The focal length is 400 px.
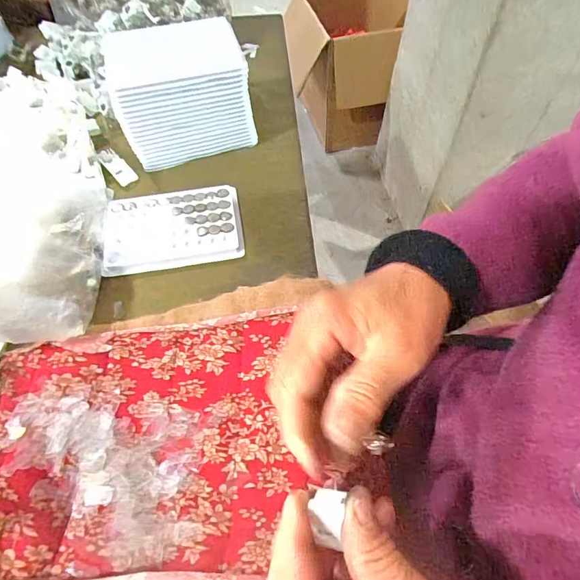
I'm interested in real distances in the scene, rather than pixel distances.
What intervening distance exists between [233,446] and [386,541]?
4.73 inches

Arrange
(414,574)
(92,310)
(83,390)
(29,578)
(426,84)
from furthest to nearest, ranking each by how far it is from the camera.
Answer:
(426,84)
(92,310)
(83,390)
(29,578)
(414,574)

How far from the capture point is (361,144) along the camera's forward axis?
5.533 feet

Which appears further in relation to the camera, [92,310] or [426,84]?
[426,84]

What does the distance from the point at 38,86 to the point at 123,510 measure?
0.528m

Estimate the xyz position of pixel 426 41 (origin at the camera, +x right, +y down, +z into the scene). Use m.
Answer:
(0.375, -0.681, 1.103)

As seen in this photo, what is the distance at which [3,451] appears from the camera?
0.269 metres

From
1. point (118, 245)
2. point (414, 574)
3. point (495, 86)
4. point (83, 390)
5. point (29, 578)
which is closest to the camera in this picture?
point (414, 574)

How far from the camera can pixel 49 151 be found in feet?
1.475

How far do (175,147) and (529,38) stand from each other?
0.803 metres

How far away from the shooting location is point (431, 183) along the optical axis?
1124mm

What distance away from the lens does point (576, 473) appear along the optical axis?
19.9 cm

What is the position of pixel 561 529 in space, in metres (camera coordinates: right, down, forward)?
(0.128, 0.113, 0.191)

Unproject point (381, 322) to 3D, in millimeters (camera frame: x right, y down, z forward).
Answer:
(48, 17, 212)

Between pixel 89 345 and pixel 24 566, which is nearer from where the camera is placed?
pixel 24 566

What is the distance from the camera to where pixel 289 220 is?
402mm

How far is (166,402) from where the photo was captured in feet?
0.962

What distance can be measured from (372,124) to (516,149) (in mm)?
691

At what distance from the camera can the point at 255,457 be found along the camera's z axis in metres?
0.270

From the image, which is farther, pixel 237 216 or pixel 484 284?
pixel 237 216

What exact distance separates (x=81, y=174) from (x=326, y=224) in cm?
104.9

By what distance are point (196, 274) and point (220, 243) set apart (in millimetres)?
38

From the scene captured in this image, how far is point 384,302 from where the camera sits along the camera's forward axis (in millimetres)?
217
